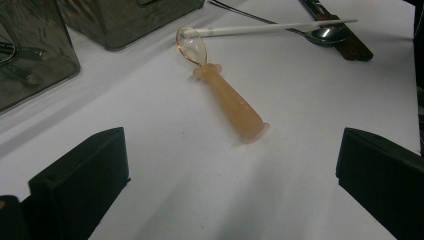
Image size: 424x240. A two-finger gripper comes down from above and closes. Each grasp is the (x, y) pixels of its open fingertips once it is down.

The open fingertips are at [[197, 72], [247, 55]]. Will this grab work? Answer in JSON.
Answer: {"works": false, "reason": "finger_hits_object"}

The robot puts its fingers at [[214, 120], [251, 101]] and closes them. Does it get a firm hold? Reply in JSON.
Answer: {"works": true}

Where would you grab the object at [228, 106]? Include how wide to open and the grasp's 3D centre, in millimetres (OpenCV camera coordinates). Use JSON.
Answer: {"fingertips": [[205, 107], [244, 92]], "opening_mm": 40, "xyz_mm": [12, -17, 179]}

